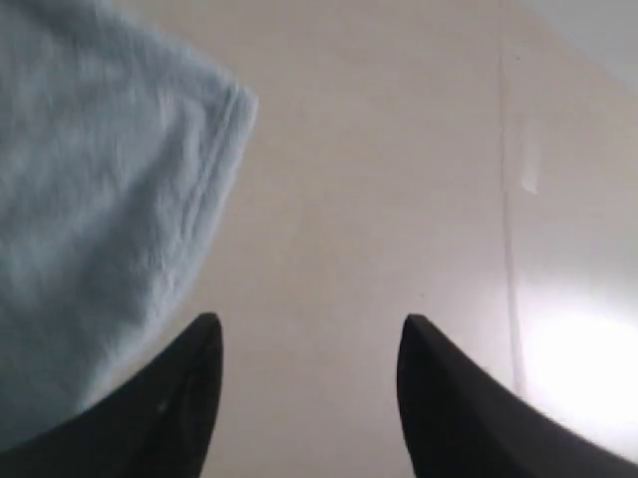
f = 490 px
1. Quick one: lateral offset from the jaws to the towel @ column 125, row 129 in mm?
103 mm left
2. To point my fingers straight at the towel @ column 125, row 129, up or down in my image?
Up
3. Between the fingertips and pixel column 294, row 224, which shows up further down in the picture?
The fingertips
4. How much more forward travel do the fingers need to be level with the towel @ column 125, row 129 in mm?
169 mm
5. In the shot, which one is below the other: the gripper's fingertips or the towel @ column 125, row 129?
The gripper's fingertips
